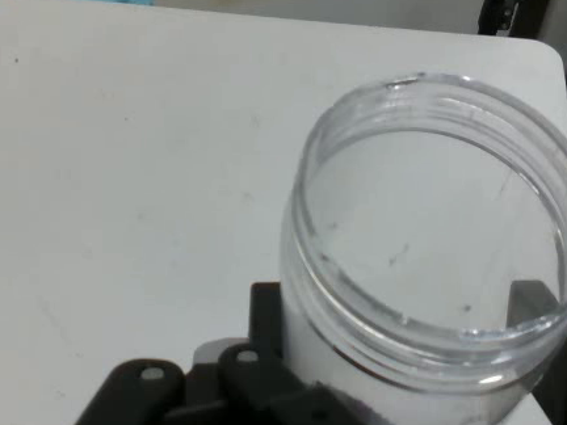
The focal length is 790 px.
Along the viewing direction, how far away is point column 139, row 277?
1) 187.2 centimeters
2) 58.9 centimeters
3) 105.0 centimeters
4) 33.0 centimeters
2
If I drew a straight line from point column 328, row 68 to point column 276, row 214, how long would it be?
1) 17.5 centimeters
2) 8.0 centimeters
1
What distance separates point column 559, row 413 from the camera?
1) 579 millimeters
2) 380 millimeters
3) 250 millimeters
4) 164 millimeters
4
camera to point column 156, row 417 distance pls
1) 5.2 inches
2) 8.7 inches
1
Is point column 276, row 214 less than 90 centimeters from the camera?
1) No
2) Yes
2
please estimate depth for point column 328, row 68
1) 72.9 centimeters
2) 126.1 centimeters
1
